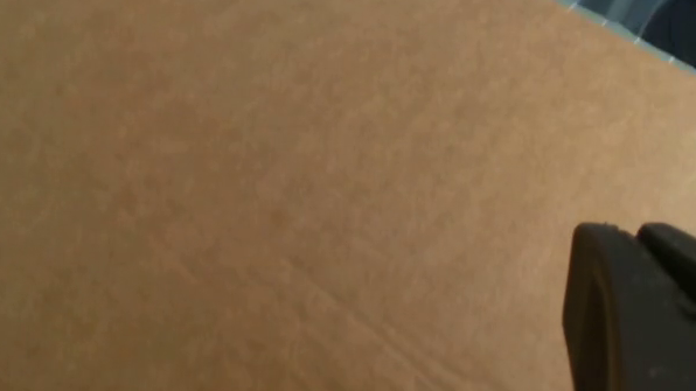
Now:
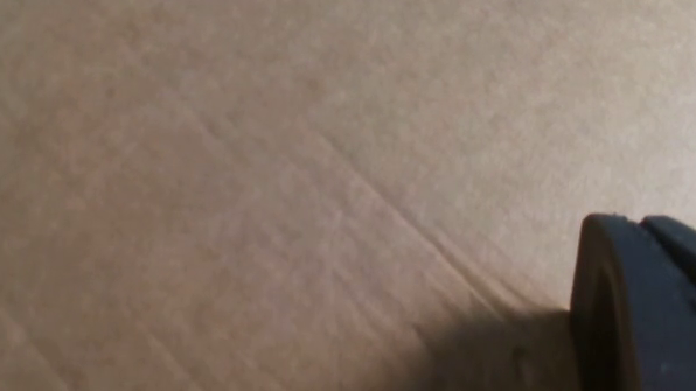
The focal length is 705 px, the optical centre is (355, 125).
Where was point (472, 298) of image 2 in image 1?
[417, 380]
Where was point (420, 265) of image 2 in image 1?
[370, 358]
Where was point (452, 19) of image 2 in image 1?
[402, 135]
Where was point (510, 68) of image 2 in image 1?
[456, 169]
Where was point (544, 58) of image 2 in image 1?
[489, 155]
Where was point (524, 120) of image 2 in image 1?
[469, 215]
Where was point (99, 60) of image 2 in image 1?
[104, 226]
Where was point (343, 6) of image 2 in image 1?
[304, 142]
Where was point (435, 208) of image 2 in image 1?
[384, 306]
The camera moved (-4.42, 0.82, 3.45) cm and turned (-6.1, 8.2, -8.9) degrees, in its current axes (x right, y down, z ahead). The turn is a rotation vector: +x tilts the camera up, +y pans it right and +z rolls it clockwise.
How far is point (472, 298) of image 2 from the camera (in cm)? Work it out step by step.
In image 1: (417, 380)
Lens distortion: small
Corrected for the turn = (417, 380) rotated by (6.1, -8.2, 8.9) degrees = (283, 297)
Parallax in x = 283 − 472 = -189 px
Pixels from centre = 283 − 355 = -72 px
Depth = (focal length × move right − pixels from centre × move ahead) ÷ parallax = (705 × (-4.42) − (-72) × 3.45) ÷ (-189) = (-3116.1 − (-248.4)) ÷ (-189) = -2867.7 ÷ (-189) = 15.2 cm
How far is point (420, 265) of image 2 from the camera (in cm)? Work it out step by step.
In image 1: (370, 358)
Lens distortion: small
Corrected for the turn = (370, 358) rotated by (6.1, -8.2, 8.9) degrees = (240, 271)
Parallax in x = 240 − 420 = -180 px
Pixels from centre = 240 − 355 = -115 px
Depth = (focal length × move right − pixels from centre × move ahead) ÷ parallax = (705 × (-4.42) − (-115) × 3.45) ÷ (-180) = (-3116.1 − (-396.75)) ÷ (-180) = -2719.35 ÷ (-180) = 15.1 cm
